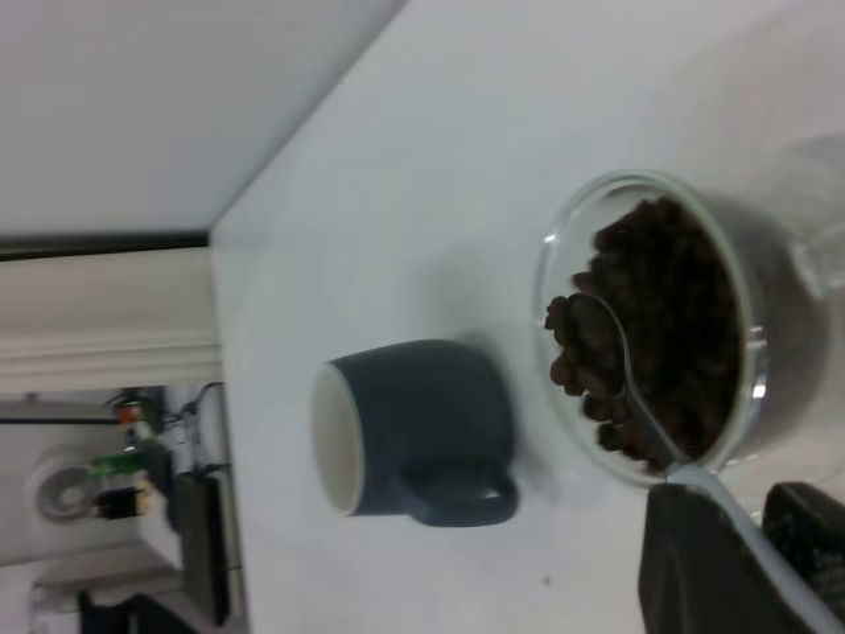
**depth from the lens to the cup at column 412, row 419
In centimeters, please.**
38.2 cm.

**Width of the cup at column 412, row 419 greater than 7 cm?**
yes

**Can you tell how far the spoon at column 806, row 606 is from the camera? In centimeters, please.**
Maybe 11.2 cm.

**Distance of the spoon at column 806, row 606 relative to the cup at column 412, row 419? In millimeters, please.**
I get 276 mm.

